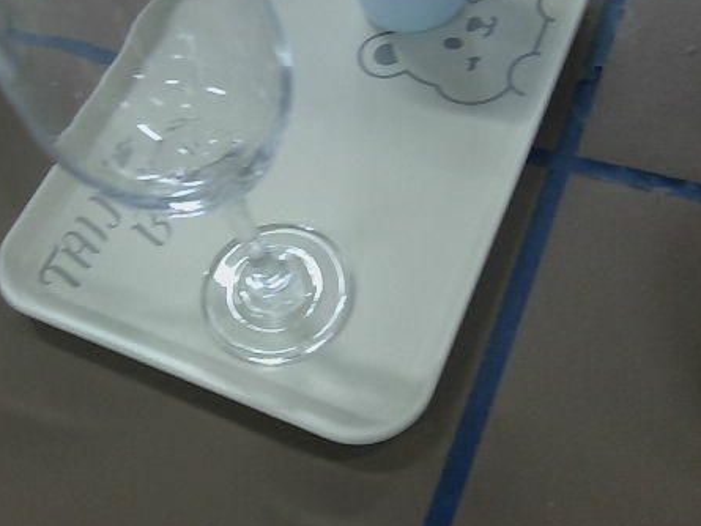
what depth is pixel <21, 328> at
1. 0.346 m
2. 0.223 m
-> 1
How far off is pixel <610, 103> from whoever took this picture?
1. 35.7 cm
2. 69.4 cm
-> 1
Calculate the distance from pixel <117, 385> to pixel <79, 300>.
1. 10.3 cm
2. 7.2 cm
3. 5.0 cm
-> 3
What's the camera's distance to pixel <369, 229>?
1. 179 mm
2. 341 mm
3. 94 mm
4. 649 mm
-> 2
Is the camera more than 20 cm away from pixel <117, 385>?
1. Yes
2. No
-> 1
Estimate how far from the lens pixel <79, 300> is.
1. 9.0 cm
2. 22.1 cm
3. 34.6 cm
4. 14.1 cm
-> 3
